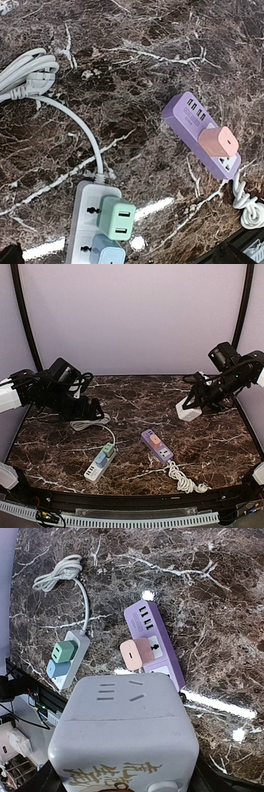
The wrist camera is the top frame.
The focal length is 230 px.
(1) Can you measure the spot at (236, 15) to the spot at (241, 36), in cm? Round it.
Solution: ~6cm
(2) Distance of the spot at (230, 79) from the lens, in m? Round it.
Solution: I'd say 0.41m.
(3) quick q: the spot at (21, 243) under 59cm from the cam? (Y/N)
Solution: Y
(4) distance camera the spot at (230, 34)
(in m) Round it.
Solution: Its depth is about 0.43m.
